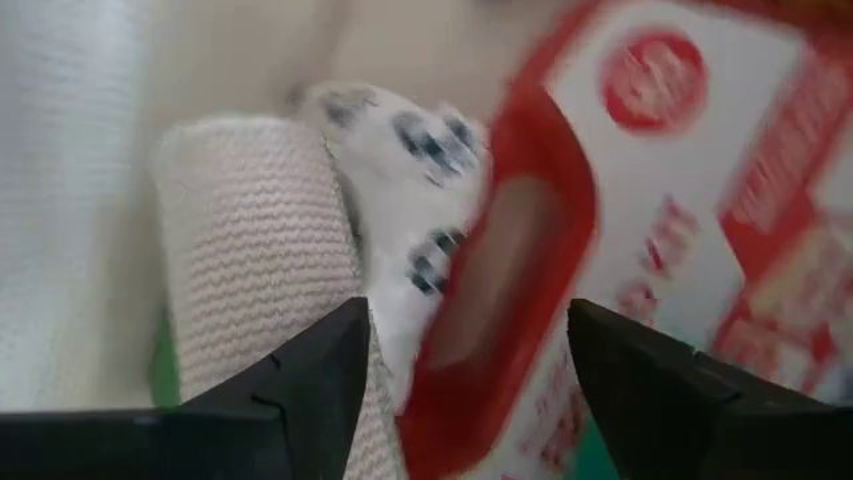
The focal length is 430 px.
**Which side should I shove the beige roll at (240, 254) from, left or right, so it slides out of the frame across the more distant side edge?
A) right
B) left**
B)

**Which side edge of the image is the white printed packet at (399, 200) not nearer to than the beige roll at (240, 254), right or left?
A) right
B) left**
B)

